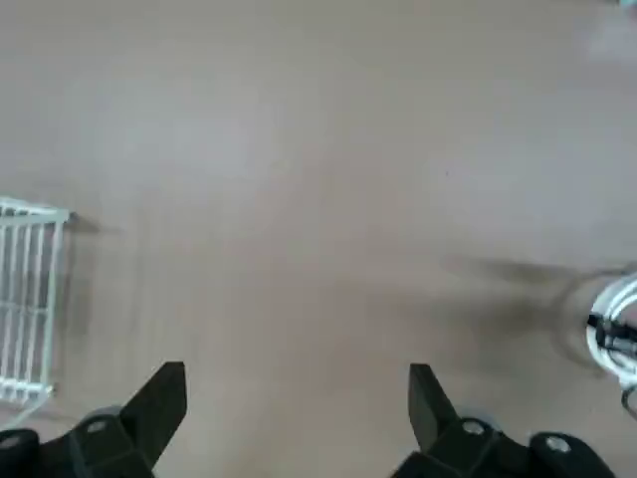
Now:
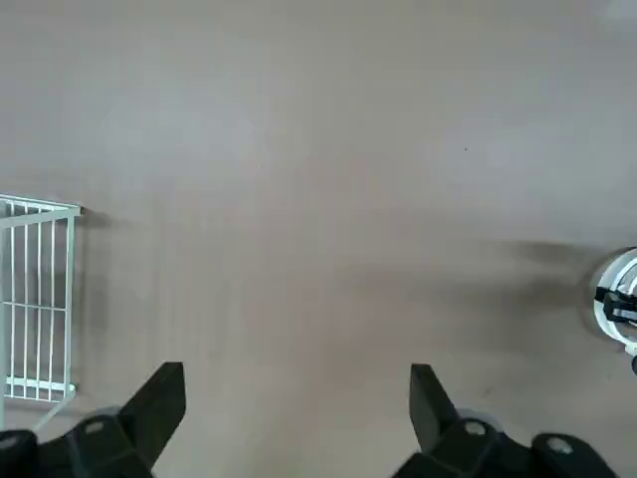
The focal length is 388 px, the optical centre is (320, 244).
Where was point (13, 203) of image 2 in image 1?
[5, 205]
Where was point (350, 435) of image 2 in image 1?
[326, 452]
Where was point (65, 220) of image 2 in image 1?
[53, 224]
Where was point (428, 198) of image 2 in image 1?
[409, 215]
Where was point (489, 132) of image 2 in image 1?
[471, 153]
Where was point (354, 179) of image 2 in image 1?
[336, 194]
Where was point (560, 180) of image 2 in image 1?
[542, 202]
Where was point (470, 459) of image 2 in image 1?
on the gripper
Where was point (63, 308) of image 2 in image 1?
[45, 310]
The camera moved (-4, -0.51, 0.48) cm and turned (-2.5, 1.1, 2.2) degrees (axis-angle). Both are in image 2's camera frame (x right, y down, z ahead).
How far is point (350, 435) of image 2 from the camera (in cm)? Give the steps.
In image 1: (326, 452)
Lens distortion: small
With the camera's turn undone = (326, 452) rotated by (2.5, -1.1, -2.2) degrees = (326, 430)
Disparity in x = 326 − 350 = -24 px
Pixels from centre = 326 − 320 = 6 px
Depth = (focal length × move right − pixels from centre × move ahead) / disparity = (388 × (-4) − 6 × 0.48) / (-24) = (-1552 − 2.88) / (-24) = -1554.88 / (-24) = 64.8 cm
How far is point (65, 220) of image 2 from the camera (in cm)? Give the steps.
In image 1: (53, 224)
Lens distortion: small
With the camera's turn undone = (53, 224) rotated by (2.5, -1.1, -2.2) degrees = (40, 217)
Disparity in x = 40 − 65 = -25 px
Pixels from centre = 40 − 320 = -280 px
Depth = (focal length × move right − pixels from centre × move ahead) / disparity = (388 × (-4) − (-280) × 0.48) / (-25) = (-1552 − (-134.4)) / (-25) = -1417.6 / (-25) = 56.7 cm
